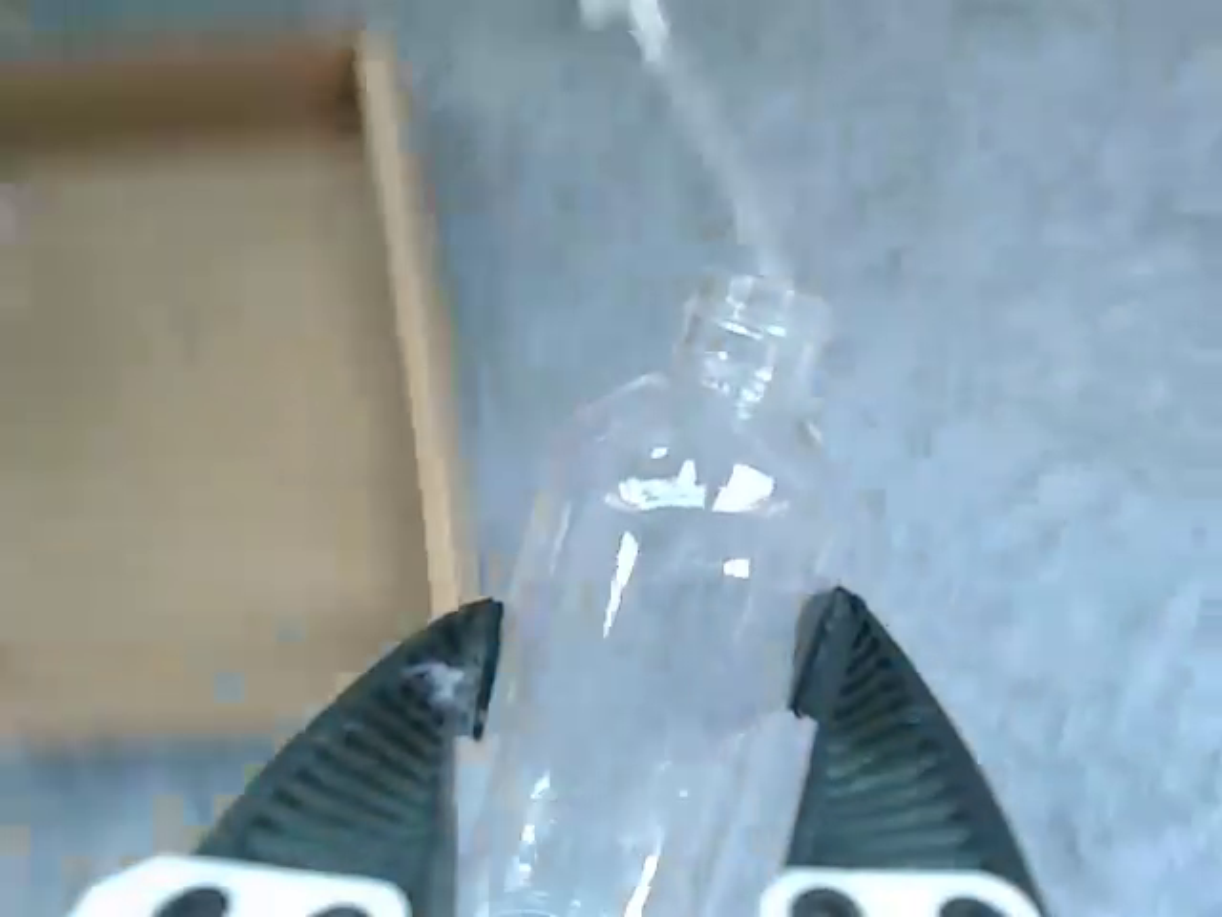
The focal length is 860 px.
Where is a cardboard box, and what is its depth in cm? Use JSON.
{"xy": [231, 482], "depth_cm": 22.7}
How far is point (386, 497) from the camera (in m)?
0.227
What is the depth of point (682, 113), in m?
0.215
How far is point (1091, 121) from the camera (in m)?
0.215
